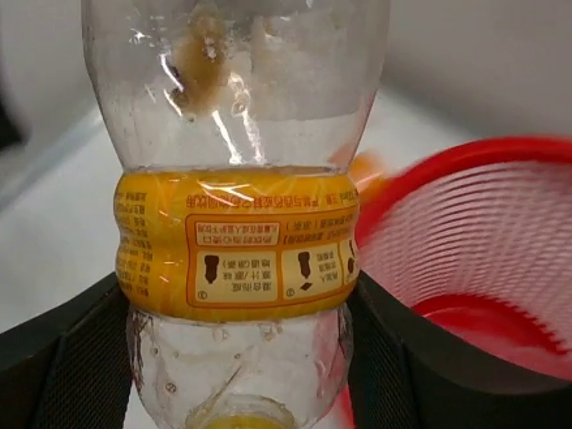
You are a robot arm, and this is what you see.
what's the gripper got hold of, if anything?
a clear plastic bottle

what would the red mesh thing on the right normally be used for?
holding items or trash

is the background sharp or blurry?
blurry

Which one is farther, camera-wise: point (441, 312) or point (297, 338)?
point (441, 312)

